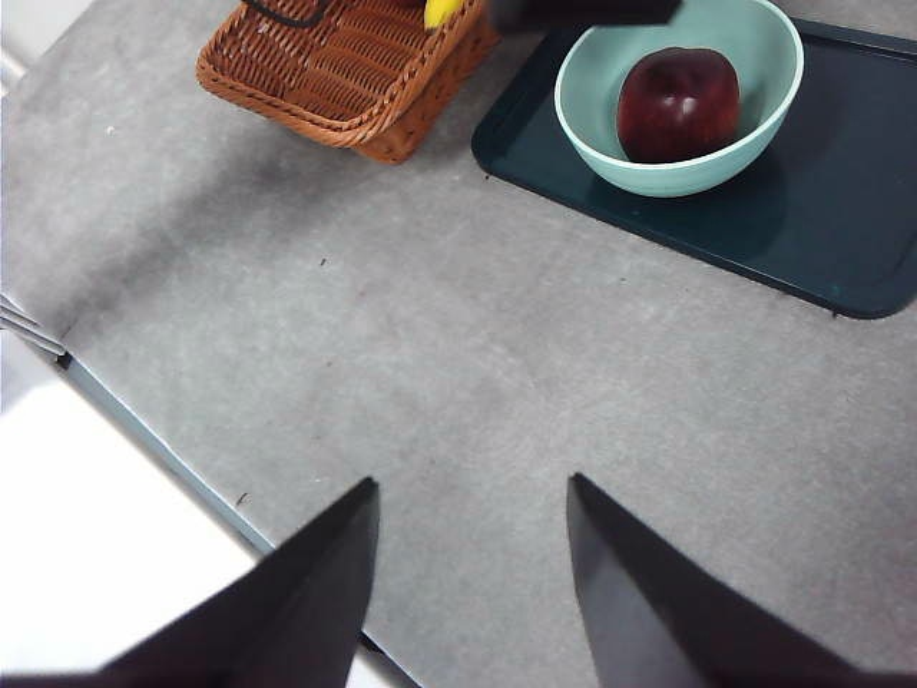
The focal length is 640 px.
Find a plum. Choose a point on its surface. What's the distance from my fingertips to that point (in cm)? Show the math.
Where the fingertips would meet: pixel (475, 497), depth ≈ 12.3 cm
Plum: pixel (679, 103), depth ≈ 31.6 cm
Forward = object depth - fingertip depth = 31.6 - 12.3 = 19.3 cm
Right of the fingertips ≈ 10.1 cm
Down from the fingertips ≈ -14.6 cm
Distance = sqrt(forward^2 + right^2 + down^2) = sqrt(19.3^2 + 10.1^2 + (-14.6)^2) = 26.2 cm
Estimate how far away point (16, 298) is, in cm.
51.8
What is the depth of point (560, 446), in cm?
32.6
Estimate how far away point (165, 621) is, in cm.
35.6
